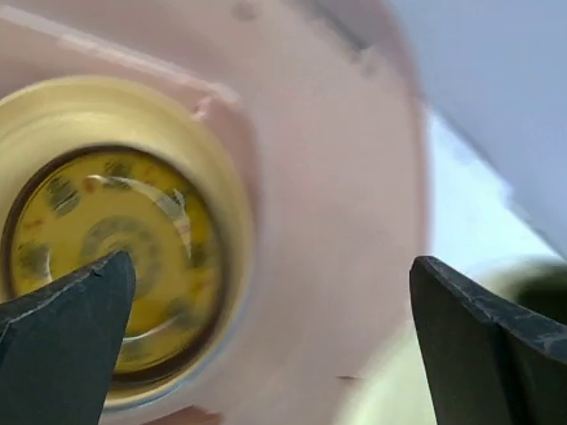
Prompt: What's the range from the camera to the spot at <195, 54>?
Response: Depth: 44.8 centimetres.

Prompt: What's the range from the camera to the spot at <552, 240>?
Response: Depth: 77.8 centimetres.

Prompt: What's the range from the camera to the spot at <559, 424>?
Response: Depth: 6.6 centimetres.

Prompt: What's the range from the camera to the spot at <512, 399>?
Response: Depth: 8.1 centimetres.

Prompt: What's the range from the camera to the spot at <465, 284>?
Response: Depth: 11.4 centimetres.

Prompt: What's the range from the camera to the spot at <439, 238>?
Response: Depth: 60.4 centimetres.

